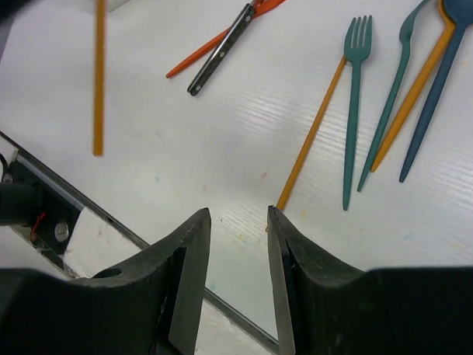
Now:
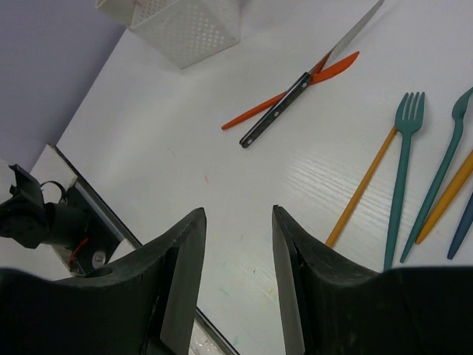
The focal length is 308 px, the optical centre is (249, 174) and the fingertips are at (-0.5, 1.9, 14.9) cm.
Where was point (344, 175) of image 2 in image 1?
[298, 113]
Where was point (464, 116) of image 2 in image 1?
[410, 37]
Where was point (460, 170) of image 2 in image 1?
[409, 95]
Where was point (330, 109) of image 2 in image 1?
[277, 43]
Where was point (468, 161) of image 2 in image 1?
[416, 84]
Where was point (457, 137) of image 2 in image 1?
[405, 60]
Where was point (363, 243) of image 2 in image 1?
[322, 178]
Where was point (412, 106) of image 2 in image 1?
[360, 32]
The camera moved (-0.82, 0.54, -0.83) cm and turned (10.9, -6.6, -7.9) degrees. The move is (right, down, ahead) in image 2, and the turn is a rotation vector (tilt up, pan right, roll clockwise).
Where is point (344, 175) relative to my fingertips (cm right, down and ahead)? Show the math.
In image 1: (298, 113)
Lens distortion: small
Corrected for the turn = (298, 113) rotated by (-10.9, 6.6, 7.9) degrees = (338, 181)
Shift in x = 338 - 344 = -6 px, too small to triangulate
Estimated depth: about 30.3 cm
Right of the camera = (x - centre x) * depth / focal length = (344 - 249) * 30.3 / 308 = 9.3 cm
Down from the camera = (y - centre y) * depth / focal length = (175 - 174) * 30.3 / 308 = 0.1 cm
From the fingertips = (right, down, depth) - fingertips = (9.3, 0.1, 30.3) - (-0.5, 1.9, 14.9) = (9.8, -1.8, 15.4) cm
If I closed now, would that point be between the fingertips? no
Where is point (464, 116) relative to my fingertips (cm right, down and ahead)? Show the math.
In image 1: (410, 37)
Lens distortion: small
Corrected for the turn = (410, 37) rotated by (-10.9, 6.6, 7.9) degrees = (461, 121)
Shift in y = 121 - 116 = 5 px, too small to triangulate
Estimated depth: about 25.6 cm
Right of the camera: about 18.1 cm
Down from the camera: about -5.0 cm
From the fingertips = (right, down, depth) - fingertips = (18.1, -5.0, 25.6) - (-0.5, 1.9, 14.9) = (18.6, -6.9, 10.7) cm
If I closed now, would that point be between the fingertips? no
